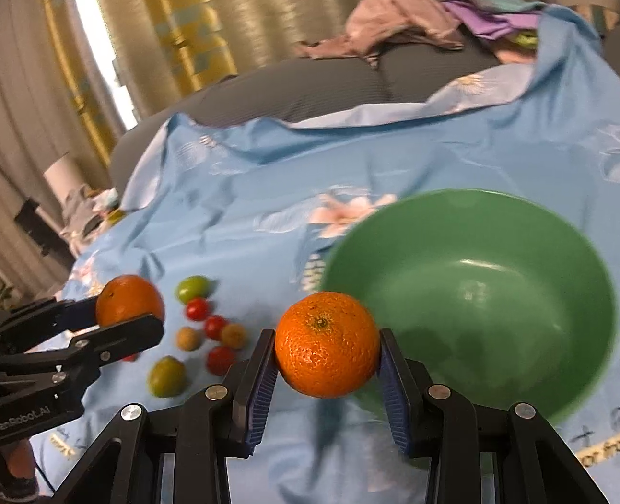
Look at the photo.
Query: How do the surface at x=342, y=219 and the surface at x=370, y=185 compare, which is closer to the camera?
Result: the surface at x=342, y=219
Query: Compute the depth of the surface at x=167, y=448 in camera coordinates.
Result: about 6.2 centimetres
Query: What distance is the surface at x=157, y=368 from the camera at?
Result: about 24.1 centimetres
Query: How far away does the green bowl seen at x=565, y=263 sit from the point where this was shot?
Result: about 16.5 centimetres
